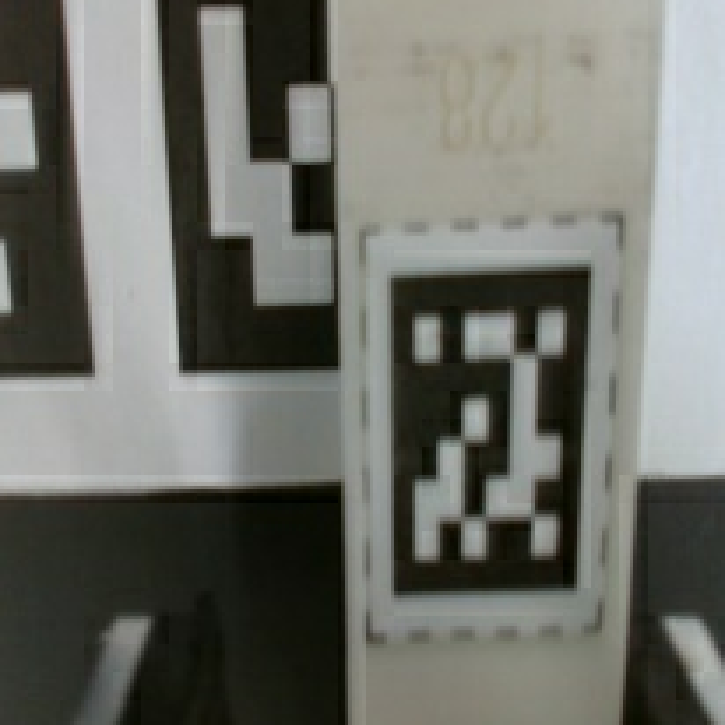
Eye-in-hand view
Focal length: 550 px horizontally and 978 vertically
[request] Of the point at (195, 103) and the point at (568, 575), which lies nearer to the camera?
[reply] the point at (568, 575)
[request] what is distance of the point at (635, 329) to the camera
Answer in m.
[reply] 0.057 m
[request] what depth is the point at (684, 265) at
Answer in m.
[reply] 0.086 m
[request] Quick one: depth of the point at (205, 170), in m?
[reply] 0.084 m
[request] Can you tell how far the point at (181, 163) is from the camera, in m?
[reply] 0.084 m
[request] Give the depth of the point at (177, 209) relative to the camera. Answer in m.
[reply] 0.085 m
